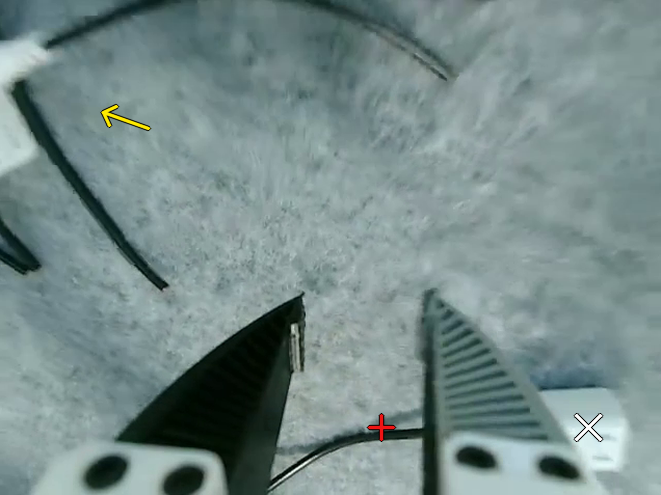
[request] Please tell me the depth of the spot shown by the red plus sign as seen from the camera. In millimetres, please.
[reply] 222
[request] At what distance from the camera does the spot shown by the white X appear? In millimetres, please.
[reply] 212
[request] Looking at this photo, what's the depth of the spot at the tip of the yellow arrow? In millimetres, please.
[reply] 193
